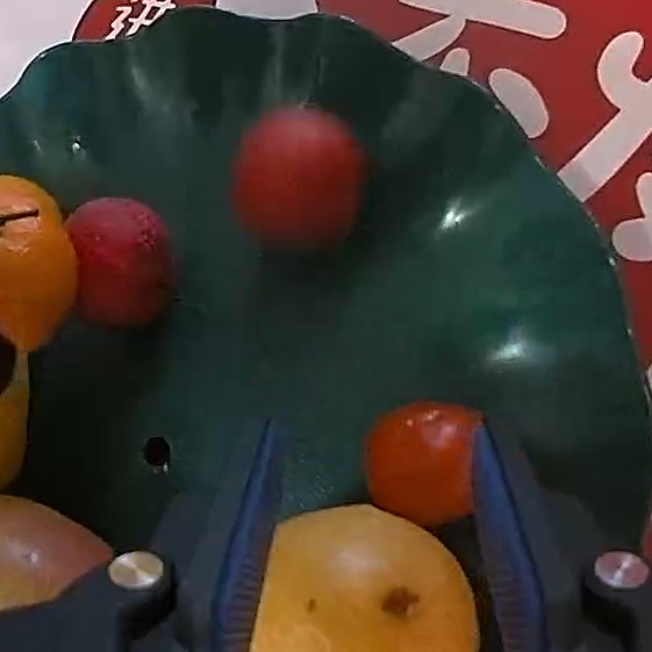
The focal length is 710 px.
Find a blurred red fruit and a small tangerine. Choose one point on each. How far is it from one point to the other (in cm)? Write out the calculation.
Blurred red fruit: at (296, 176), depth: about 16.3 cm
Small tangerine: at (418, 461), depth: about 14.6 cm
Gap in the image plane: about 6.8 cm
Depth gap = 16.3 - 14.6 = 1.7 cm
Straight-line distance = sqrt(gap in the image plane^2 + depth gap^2) = sqrt(6.8^2 + 1.7^2) = 7.0 cm
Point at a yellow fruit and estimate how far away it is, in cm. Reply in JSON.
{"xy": [359, 635], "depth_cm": 11.1}
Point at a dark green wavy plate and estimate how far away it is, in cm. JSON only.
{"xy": [466, 288], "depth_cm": 17.1}
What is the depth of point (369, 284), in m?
0.180
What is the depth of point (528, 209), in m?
0.165
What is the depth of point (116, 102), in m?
0.200
